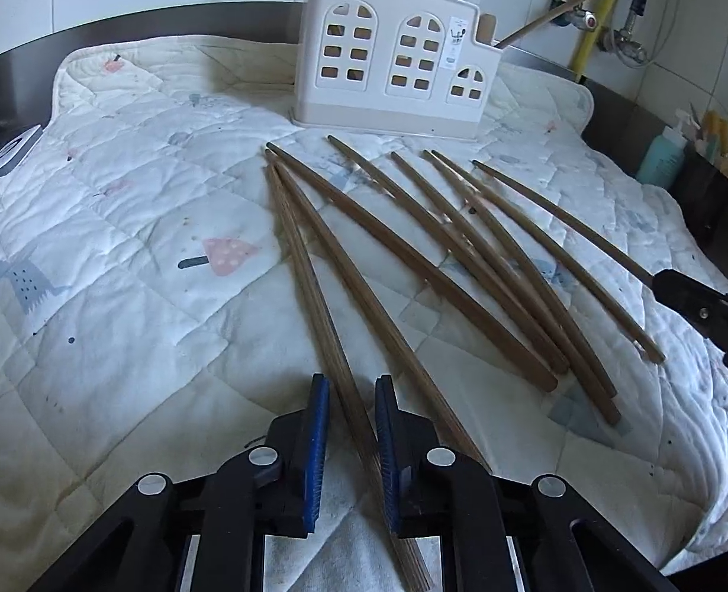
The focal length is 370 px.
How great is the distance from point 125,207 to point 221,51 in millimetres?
270

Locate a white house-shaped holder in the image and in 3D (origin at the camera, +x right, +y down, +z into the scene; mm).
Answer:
(397, 59), at (30, -203, 265)

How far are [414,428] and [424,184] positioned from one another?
191 mm

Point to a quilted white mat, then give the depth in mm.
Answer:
[112, 325], 124 mm

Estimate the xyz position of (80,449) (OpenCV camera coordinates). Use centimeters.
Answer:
(-9.5, 5.2, 8.8)

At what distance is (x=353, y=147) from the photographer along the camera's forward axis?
276 mm

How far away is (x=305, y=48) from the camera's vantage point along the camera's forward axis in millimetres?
252

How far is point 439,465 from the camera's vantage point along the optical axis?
73 millimetres

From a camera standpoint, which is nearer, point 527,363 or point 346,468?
point 346,468

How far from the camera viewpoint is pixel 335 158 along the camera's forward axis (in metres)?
0.26

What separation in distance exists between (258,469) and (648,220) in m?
0.44

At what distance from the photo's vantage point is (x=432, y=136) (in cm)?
32.7

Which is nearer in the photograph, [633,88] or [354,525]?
[354,525]

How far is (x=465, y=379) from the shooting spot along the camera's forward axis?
0.14m

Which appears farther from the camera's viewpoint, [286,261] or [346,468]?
[286,261]

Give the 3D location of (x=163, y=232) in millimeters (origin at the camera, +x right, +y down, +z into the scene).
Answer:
(-104, -33, 167)

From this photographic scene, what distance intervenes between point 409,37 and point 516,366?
0.27 meters

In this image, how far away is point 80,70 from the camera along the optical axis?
0.27 meters

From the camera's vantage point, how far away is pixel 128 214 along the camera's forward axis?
0.572ft
